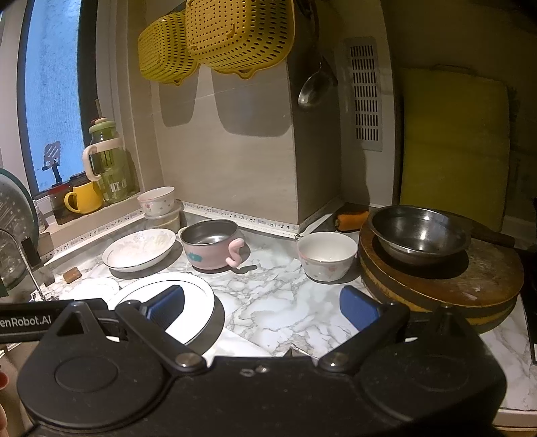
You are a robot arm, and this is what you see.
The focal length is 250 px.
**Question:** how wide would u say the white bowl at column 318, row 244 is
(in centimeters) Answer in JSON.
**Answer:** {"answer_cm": 9.5}

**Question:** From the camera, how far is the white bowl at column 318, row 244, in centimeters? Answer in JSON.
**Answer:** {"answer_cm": 49.5}

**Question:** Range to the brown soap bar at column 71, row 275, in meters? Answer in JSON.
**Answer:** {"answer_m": 0.497}

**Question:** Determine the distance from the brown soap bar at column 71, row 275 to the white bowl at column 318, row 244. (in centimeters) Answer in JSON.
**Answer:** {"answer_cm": 60.6}

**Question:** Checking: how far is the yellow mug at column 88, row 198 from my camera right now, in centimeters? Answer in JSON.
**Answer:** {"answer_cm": 56.8}

